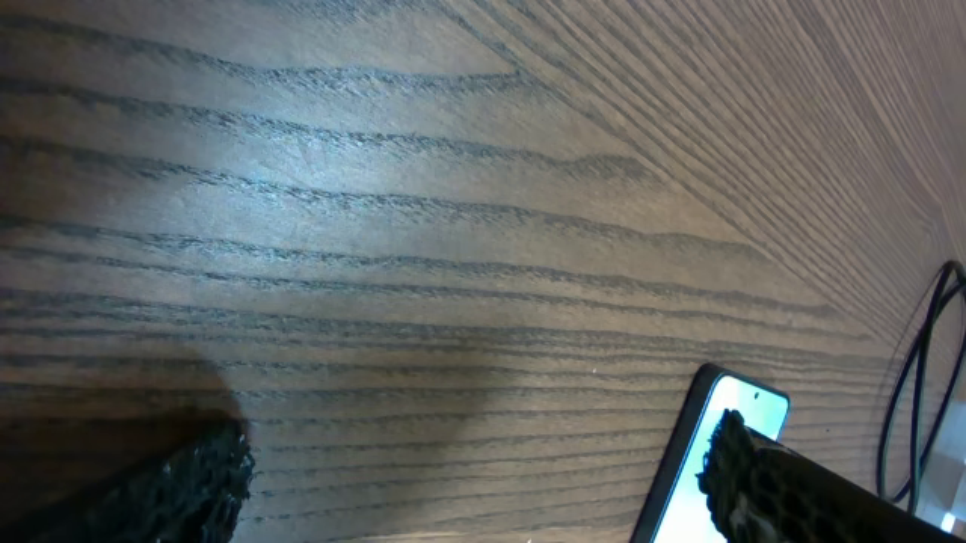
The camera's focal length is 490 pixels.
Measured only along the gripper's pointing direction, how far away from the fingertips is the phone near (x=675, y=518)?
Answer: around 0.058 metres
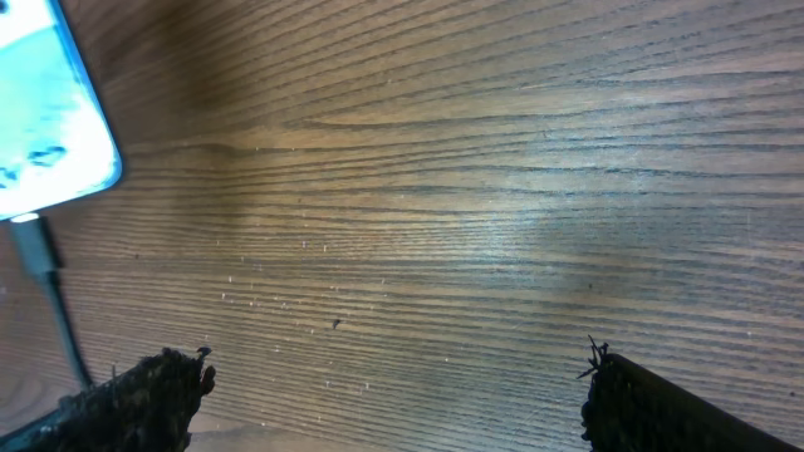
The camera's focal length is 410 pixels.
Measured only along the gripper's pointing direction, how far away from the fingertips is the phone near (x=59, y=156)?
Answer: around 0.067 metres
